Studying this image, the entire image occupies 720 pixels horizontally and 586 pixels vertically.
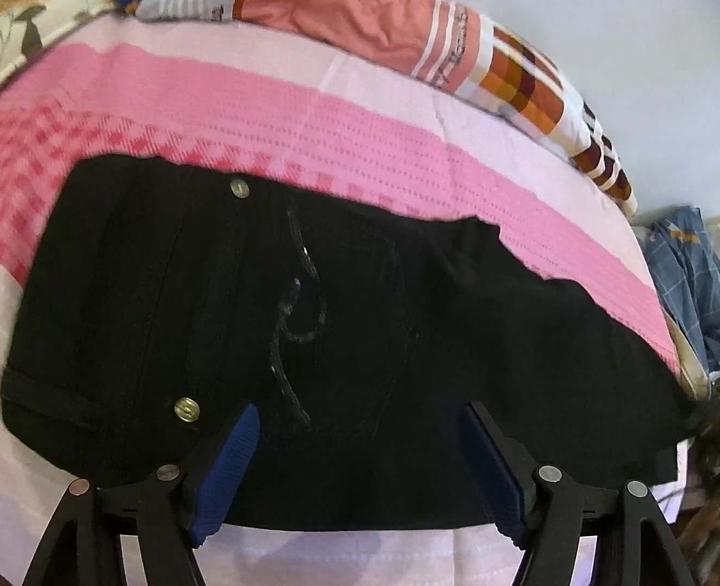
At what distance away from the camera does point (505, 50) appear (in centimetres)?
36.8

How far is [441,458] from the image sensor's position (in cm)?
16.9

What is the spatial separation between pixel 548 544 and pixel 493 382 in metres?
0.167

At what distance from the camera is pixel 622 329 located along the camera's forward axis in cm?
33.9

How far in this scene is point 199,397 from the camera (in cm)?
13.0

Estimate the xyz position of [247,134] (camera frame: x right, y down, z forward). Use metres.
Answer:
(-0.090, -0.130, 0.237)

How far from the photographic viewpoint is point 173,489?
60mm

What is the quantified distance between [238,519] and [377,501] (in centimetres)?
7.1

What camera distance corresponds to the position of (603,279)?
37.7cm

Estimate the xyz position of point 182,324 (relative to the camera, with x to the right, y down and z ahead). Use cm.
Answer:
(-8.0, 1.3, 13.4)

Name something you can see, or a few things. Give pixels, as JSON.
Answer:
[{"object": "floral pillow", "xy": [20, 14]}]

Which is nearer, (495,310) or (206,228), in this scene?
(206,228)

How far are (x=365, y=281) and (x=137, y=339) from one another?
12.4 centimetres

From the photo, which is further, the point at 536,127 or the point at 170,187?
the point at 536,127

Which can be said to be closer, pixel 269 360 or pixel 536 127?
pixel 269 360

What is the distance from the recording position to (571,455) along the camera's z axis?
0.214 metres

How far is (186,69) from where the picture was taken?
0.826 ft

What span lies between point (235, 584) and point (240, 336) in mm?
125
